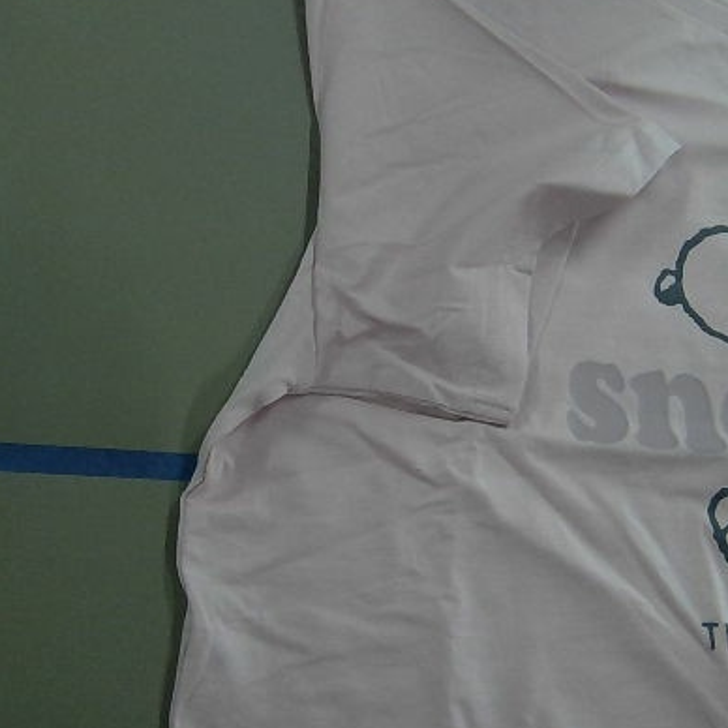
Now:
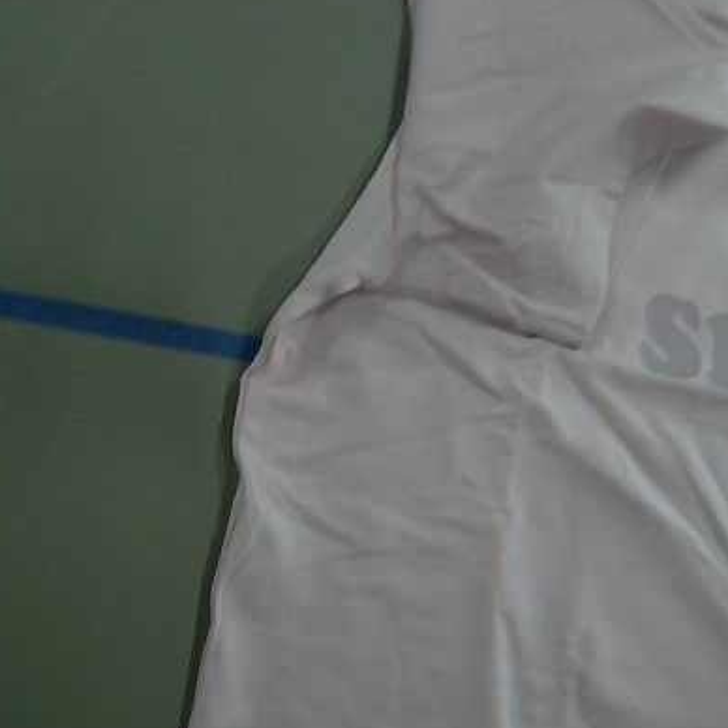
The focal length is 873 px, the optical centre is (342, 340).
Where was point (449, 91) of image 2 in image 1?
[358, 189]
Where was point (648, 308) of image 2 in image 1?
[572, 377]
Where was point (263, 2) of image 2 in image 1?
[169, 125]
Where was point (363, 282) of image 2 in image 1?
[290, 388]
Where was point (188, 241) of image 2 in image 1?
[116, 369]
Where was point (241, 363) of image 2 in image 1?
[180, 483]
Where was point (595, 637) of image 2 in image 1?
[553, 710]
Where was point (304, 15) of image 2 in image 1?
[211, 133]
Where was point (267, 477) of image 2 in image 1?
[214, 595]
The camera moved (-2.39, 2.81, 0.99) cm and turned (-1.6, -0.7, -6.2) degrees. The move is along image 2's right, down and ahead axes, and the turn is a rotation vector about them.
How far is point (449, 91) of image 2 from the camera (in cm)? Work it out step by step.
Same point in image 1: (358, 189)
Lens distortion: small
Corrected for the turn = (358, 189) rotated by (1.6, 0.7, 6.2) degrees = (386, 167)
Shift in y = 167 - 91 = 76 px
Pixels from centre = 167 - 340 = -173 px
Depth = (focal length · move down - pixels from centre · move ahead) / shift = (873 · 2.81 - (-173) · 0.99) / 76 = (2453.13 - (-171.27)) / 76 = 2624.4 / 76 = 34.5 cm
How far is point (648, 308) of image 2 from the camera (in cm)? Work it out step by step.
Same point in image 1: (572, 377)
Lens distortion: small
Corrected for the turn = (572, 377) rotated by (1.6, 0.7, 6.2) degrees = (579, 378)
Shift in y = 378 - 308 = 70 px
Pixels from centre = 378 - 340 = 38 px
Depth = (focal length · move down - pixels from centre · move ahead) / shift = (873 · 2.81 - 38 · 0.99) / 70 = (2453.13 - 37.62) / 70 = 2415.51 / 70 = 34.5 cm
